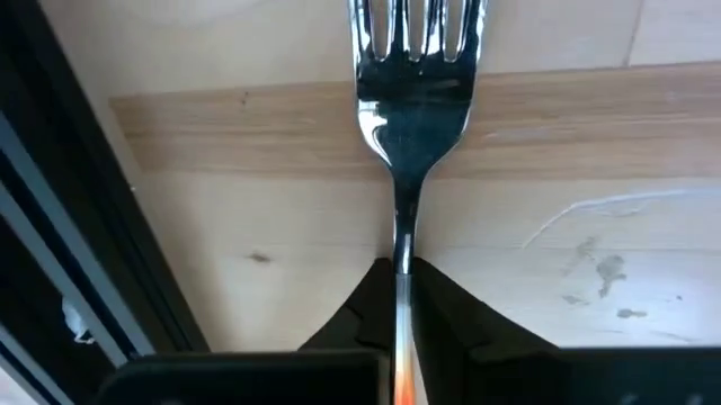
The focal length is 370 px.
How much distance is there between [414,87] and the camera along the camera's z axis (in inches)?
2.75

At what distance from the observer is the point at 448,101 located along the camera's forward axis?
0.070 meters

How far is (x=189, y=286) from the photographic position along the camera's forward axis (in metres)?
0.113

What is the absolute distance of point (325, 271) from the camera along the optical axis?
10.1cm

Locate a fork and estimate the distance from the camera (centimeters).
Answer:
[417,101], 7.1 centimeters

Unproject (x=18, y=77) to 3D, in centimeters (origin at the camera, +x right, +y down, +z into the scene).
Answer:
(-7.1, -2.6, 7.4)

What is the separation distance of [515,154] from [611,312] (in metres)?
0.052

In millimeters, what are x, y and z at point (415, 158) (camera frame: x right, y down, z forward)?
(11, -10, 77)

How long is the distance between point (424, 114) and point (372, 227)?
0.031m

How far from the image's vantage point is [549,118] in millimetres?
69

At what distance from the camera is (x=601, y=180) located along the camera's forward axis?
0.074m

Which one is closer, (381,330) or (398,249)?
(381,330)

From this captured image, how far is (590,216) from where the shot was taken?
3.10 inches

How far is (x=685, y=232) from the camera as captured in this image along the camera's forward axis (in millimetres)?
77

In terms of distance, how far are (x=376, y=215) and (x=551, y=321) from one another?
0.056 metres
